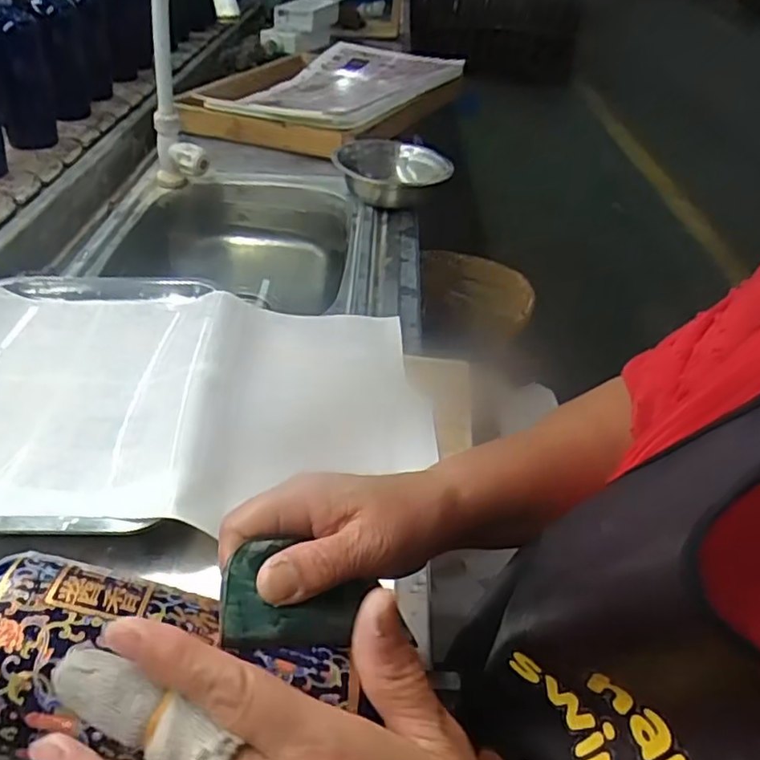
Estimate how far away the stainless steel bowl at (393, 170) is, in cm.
87.1
